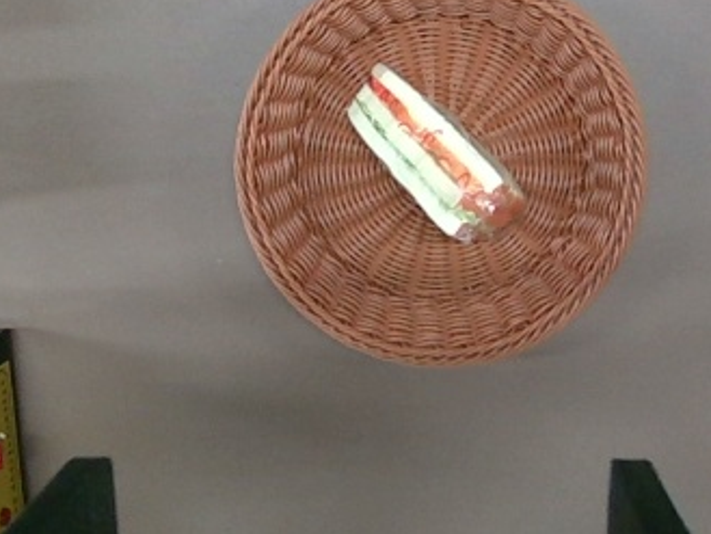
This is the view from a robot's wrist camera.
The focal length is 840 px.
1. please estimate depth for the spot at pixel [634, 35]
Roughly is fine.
59 cm
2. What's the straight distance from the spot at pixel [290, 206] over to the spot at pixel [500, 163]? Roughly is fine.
15 cm
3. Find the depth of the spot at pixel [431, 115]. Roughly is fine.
55 cm
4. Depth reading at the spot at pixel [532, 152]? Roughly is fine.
60 cm
